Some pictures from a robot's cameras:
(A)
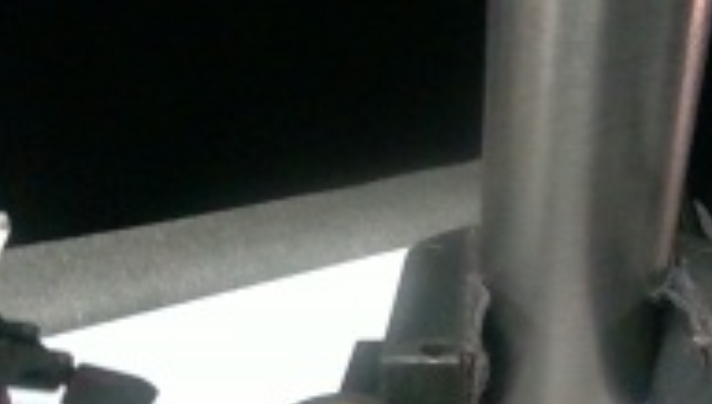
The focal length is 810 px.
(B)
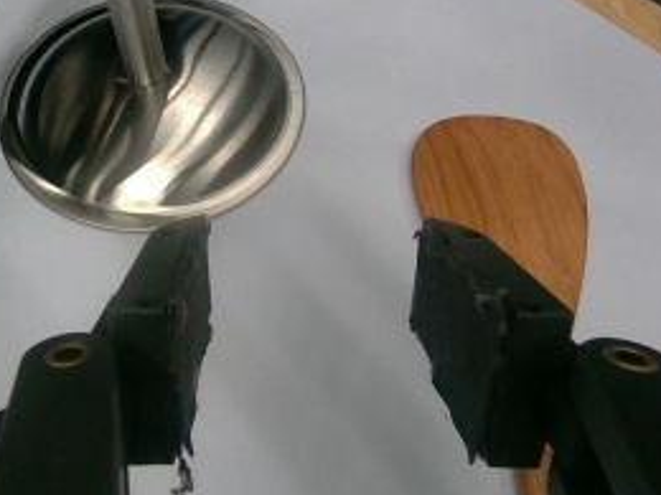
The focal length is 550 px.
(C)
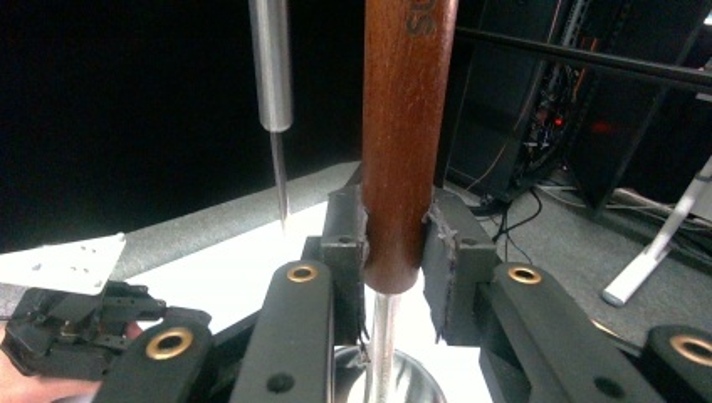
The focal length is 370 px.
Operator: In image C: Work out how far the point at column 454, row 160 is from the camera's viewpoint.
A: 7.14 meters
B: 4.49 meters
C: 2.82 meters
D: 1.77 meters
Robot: D
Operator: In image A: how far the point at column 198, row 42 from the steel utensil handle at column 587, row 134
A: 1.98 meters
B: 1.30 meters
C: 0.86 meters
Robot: B
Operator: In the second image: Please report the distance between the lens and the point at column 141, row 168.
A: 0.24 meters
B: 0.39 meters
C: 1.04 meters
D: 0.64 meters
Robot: A
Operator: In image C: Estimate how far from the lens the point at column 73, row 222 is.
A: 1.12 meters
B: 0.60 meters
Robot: A
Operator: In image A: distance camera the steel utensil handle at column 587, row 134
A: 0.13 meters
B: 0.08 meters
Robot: B
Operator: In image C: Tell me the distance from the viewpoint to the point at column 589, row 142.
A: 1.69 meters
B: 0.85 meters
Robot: A
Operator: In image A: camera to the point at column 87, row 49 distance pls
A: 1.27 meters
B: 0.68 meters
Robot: A
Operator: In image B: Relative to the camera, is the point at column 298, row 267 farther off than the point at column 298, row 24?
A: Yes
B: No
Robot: B
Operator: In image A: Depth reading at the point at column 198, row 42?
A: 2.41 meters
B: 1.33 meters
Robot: B
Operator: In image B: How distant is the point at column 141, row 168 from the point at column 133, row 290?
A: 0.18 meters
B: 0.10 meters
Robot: A
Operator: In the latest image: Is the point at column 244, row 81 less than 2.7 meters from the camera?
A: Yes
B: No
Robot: A
